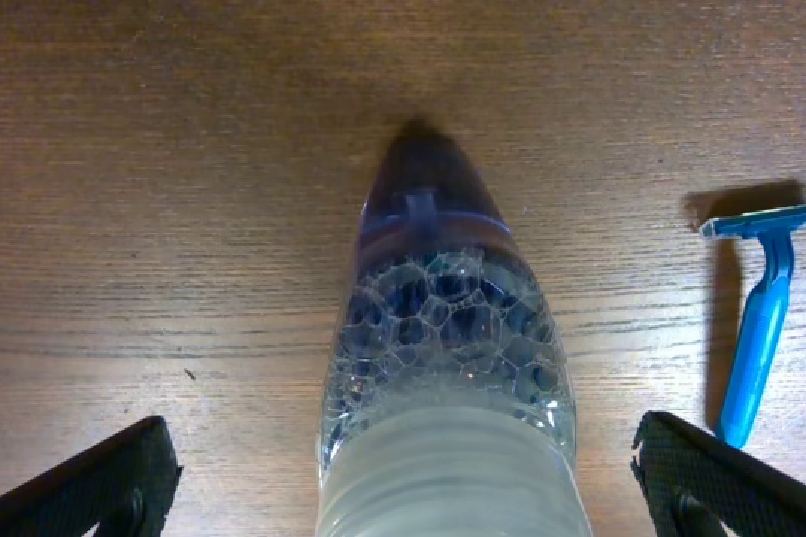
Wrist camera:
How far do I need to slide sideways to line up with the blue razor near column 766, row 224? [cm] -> right by 12.4
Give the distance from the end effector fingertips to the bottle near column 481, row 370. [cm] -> 2.7
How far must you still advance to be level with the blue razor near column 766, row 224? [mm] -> 86
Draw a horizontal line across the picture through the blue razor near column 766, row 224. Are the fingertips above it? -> no
